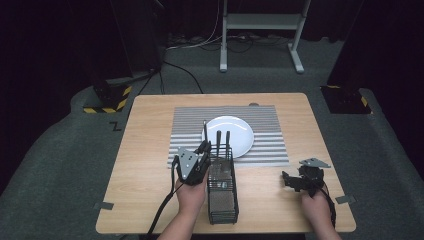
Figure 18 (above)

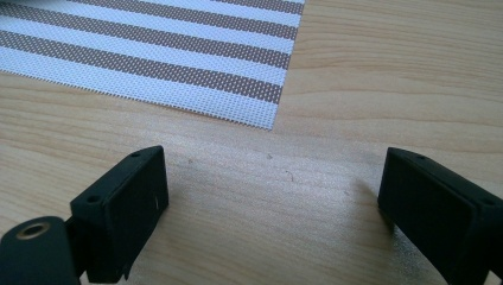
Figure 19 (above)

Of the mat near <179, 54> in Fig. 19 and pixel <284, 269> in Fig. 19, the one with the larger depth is the mat near <179, 54> in Fig. 19.
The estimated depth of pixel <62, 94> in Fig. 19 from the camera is 5.0 in.
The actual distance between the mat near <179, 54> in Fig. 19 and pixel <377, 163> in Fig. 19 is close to 4.4 in.
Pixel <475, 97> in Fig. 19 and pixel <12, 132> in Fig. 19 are 8.7 in apart.
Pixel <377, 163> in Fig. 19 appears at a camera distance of 4.4 in.
